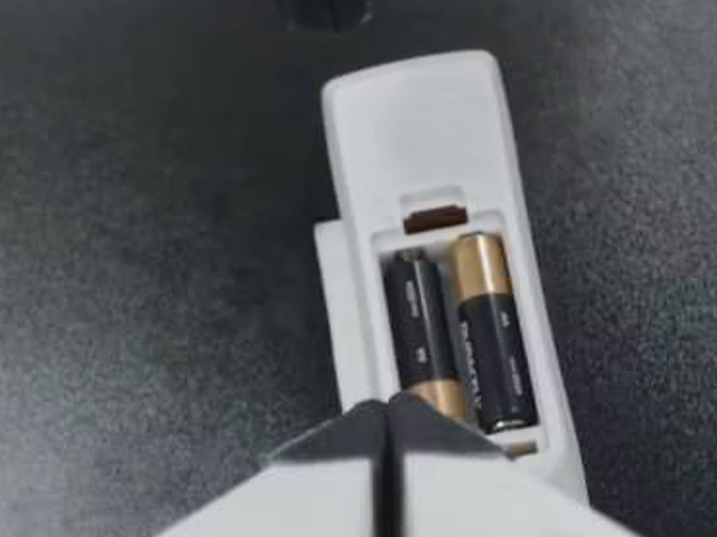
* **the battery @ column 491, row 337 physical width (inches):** 0.5
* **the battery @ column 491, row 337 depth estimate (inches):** 11.3
